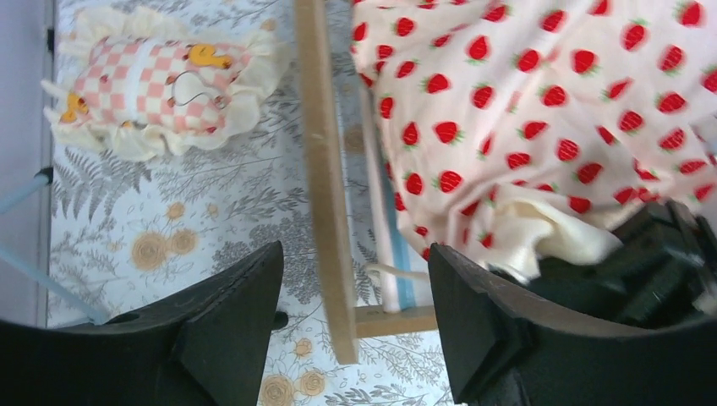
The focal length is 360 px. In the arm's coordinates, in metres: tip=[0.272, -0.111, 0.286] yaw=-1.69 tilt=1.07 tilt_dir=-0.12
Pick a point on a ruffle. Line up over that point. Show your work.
Ruffle: at (138, 144)
Where the gripper would land: (357, 269)
Offset right in the picture: about -0.243 m
Offset up in the picture: about 0.134 m
Picture right, in the arm's axes = (cos(yaw), sin(yaw)) = (cos(-1.69), sin(-1.69)) = (-0.119, -0.993)
Picture up, in the arm's axes = (-sin(yaw), cos(yaw)) = (0.993, -0.119)
Move = offset right * picture right + offset up * picture up = -0.243 * (-0.119, -0.993) + 0.134 * (0.993, -0.119) = (0.162, 0.225) m
Target = tip + move = (0.272, -0.111) + (0.162, 0.225) = (0.434, 0.114) m
Distance to move = sqrt(0.162^2 + 0.225^2) = 0.277 m
Lined up before the move (within 0.02 m)? 0.277 >= 0.02, so no
